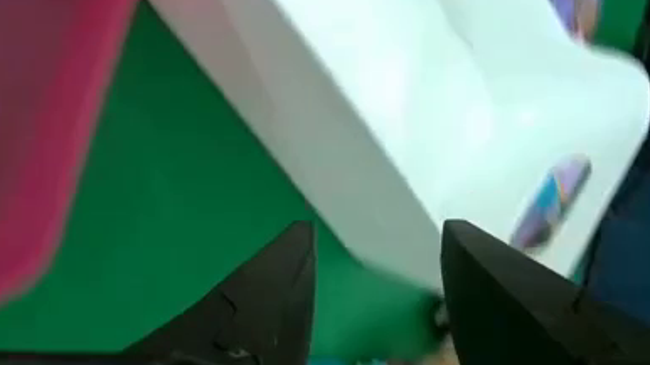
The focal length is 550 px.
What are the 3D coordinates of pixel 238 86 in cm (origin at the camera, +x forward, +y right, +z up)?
(19.6, -3.2, 3.5)

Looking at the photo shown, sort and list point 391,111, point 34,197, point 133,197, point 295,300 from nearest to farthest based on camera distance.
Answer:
point 295,300 < point 34,197 < point 133,197 < point 391,111

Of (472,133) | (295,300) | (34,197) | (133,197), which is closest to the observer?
(295,300)

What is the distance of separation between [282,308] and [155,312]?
0.147 m

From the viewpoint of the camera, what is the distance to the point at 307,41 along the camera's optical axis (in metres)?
0.142

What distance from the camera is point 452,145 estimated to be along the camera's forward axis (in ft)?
0.900

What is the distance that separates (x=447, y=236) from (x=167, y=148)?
0.435 feet

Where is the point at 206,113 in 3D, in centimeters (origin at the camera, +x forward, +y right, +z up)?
(21.0, -4.6, 2.7)

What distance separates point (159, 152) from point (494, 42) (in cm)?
17.1

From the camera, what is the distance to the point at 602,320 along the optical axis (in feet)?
0.218

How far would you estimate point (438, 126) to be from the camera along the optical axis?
27.0cm

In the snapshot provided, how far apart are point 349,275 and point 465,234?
15.8cm

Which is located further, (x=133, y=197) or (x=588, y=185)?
(x=588, y=185)

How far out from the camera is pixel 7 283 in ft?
0.378

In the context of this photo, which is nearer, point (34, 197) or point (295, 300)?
point (295, 300)

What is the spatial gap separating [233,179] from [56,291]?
2.94 inches

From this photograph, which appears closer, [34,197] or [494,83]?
[34,197]

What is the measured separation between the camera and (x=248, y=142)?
0.221 m

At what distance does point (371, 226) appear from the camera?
20.6 centimetres

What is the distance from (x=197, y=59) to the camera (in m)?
0.204

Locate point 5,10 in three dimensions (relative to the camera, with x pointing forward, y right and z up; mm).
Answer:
(168, -102, 55)

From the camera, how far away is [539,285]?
3.00 inches
